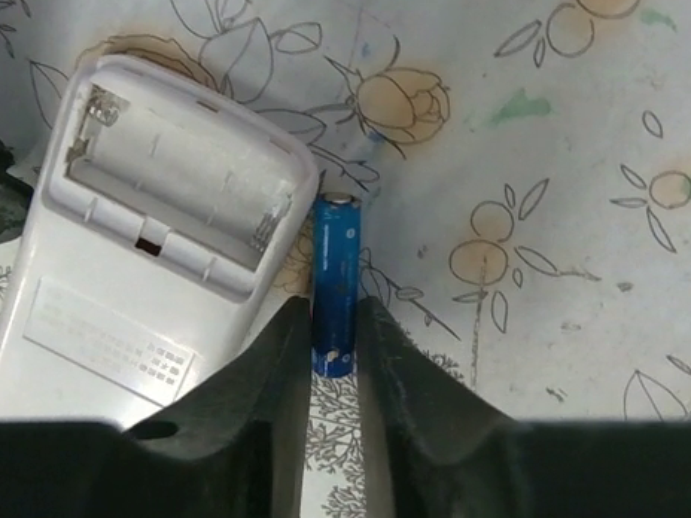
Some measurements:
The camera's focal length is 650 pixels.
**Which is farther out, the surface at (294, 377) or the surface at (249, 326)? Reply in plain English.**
The surface at (249, 326) is deeper.

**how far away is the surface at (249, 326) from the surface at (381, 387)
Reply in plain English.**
~0.057 m

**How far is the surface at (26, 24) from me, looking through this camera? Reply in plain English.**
Roughly 0.136 m from the viewpoint.

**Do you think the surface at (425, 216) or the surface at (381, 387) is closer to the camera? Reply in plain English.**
It's the surface at (381, 387).

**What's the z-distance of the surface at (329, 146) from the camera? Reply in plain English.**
Maybe 0.138 m.

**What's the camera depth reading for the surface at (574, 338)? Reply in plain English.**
Looks like 0.149 m.

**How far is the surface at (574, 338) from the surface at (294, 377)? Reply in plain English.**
Around 0.076 m.

